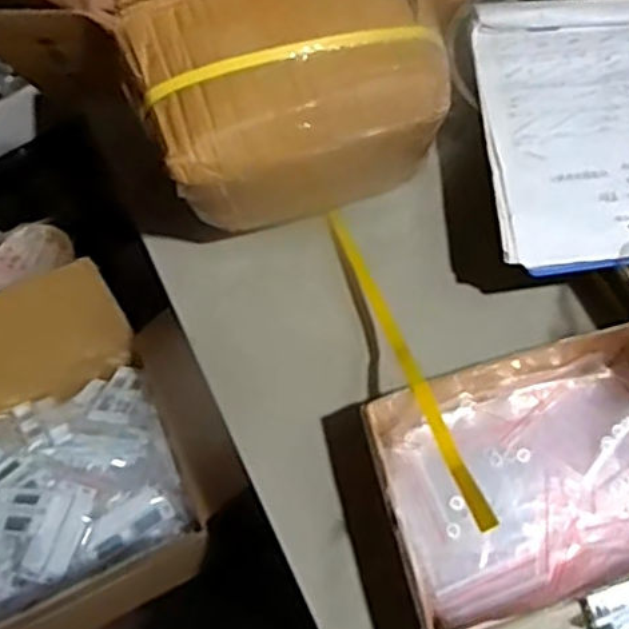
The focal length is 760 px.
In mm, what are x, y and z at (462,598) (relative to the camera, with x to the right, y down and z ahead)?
(112, 202, 569)

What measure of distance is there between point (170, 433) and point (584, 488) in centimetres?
45.2

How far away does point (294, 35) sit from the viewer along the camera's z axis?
598 mm

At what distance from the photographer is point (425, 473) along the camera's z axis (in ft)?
2.03

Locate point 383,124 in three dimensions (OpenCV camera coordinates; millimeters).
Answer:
(60, -159, 613)

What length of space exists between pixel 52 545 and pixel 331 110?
0.52 meters

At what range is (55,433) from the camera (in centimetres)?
88.1

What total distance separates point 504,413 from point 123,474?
43.2 cm

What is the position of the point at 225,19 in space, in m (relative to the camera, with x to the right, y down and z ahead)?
(-0.068, -0.238, 0.601)

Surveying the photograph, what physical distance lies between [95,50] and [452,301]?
457mm

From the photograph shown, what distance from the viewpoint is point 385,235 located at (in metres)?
0.74

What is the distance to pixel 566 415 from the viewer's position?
0.61 m

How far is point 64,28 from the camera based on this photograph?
2.119ft

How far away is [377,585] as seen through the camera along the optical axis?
0.60 meters

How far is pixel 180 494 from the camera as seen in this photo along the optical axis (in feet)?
2.79

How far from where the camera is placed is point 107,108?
0.85 m
